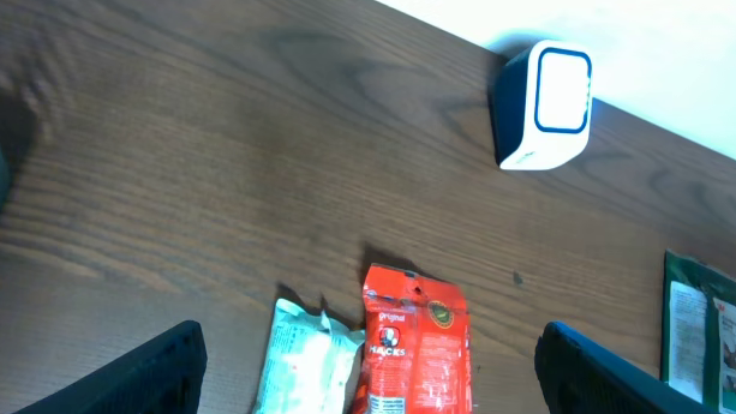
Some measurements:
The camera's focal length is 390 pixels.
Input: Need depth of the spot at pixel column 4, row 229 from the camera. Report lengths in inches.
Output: That's 11.4 inches.
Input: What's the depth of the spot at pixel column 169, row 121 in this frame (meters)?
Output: It's 0.344 meters away.
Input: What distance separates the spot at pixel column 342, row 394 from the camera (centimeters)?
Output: That's 31.8 centimeters.
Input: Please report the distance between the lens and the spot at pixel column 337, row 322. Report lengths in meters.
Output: Depth: 0.348 meters.
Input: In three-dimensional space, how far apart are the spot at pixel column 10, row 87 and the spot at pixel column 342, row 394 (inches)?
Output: I'd say 14.4 inches.
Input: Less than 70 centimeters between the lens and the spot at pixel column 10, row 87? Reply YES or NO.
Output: YES.
